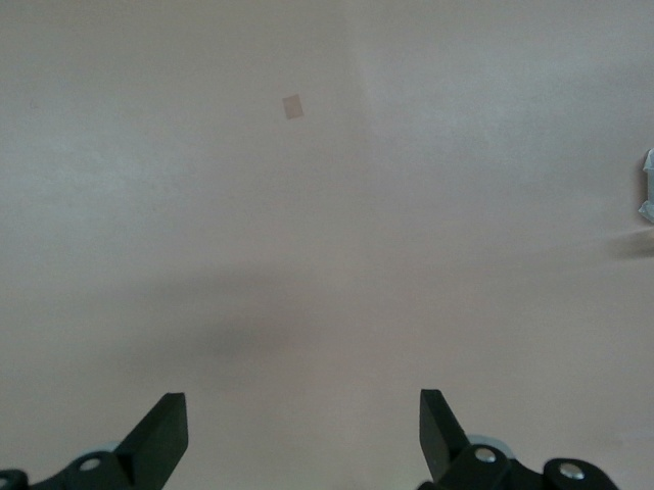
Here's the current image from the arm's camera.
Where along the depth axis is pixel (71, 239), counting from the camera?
About 59.4 cm.
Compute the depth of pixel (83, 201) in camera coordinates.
About 58.4 cm.
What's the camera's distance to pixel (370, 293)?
About 59.1 cm.
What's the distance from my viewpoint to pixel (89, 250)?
About 59.5 cm.
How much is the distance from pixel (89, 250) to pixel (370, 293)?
About 42.9 cm.
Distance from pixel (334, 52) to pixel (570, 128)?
About 34.2 cm.
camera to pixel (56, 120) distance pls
About 56.6 cm.
